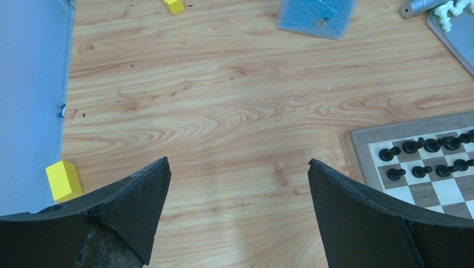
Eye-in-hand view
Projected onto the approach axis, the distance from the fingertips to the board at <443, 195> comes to 53 mm.
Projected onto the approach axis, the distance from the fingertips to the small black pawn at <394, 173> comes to 77 mm.
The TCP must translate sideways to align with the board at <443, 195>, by 257 mm to the right.
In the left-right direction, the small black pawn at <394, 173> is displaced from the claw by 197 mm to the right.
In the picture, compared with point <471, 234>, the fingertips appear higher.
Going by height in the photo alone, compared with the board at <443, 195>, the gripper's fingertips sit higher.
